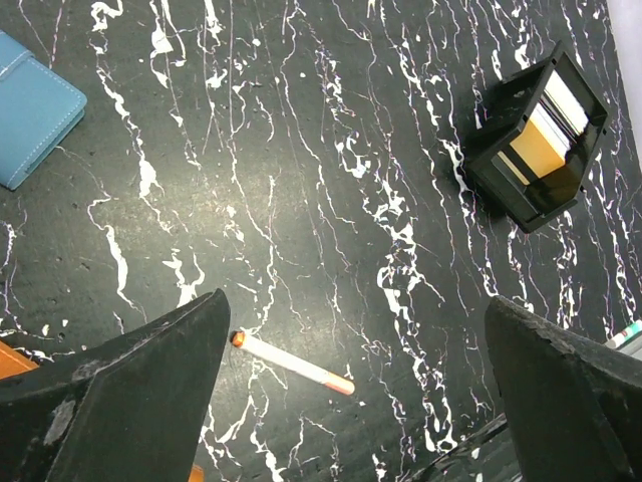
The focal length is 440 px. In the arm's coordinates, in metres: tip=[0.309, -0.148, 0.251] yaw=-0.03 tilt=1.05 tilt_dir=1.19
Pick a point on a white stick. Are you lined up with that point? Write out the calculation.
White stick: at (244, 340)
Spot straight below the gripper: (203, 285)
Gap right in the image: about 0.031 m
Gap up in the image: about -0.045 m
Image right, in the arm's axes = (cos(yaw), sin(yaw)) = (cos(-0.03), sin(-0.03)) = (1.000, -0.030)
Image up, in the arm's axes = (-sin(yaw), cos(yaw)) = (0.030, 1.000)
Move = gap right * image right + gap up * image up = 0.031 * (1.000, -0.030) + (-0.045) * (0.030, 1.000) = (0.030, -0.046) m
Goal = tip + move = (0.309, -0.148) + (0.030, -0.046) = (0.339, -0.194) m
Distance to move = sqrt(0.030^2 + (-0.046)^2) = 0.055 m
Lined up (within 0.02 m)? 0.055 >= 0.02, so no
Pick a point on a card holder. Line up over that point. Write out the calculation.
Card holder: at (11, 105)
Spot straight below the gripper: (203, 285)
Gap right in the image: about -0.129 m
Gap up in the image: about 0.115 m
Image right, in the arm's axes = (cos(yaw), sin(yaw)) = (cos(-0.03), sin(-0.03)) = (1.000, -0.030)
Image up, in the arm's axes = (-sin(yaw), cos(yaw)) = (0.030, 1.000)
Move = gap right * image right + gap up * image up = -0.129 * (1.000, -0.030) + 0.115 * (0.030, 1.000) = (-0.126, 0.119) m
Goal = tip + move = (0.309, -0.148) + (-0.126, 0.119) = (0.183, -0.029) m
Distance to move = sqrt((-0.126)^2 + 0.119^2) = 0.173 m
Lined up to begin with (within 0.02 m)? 0.173 >= 0.02, so no
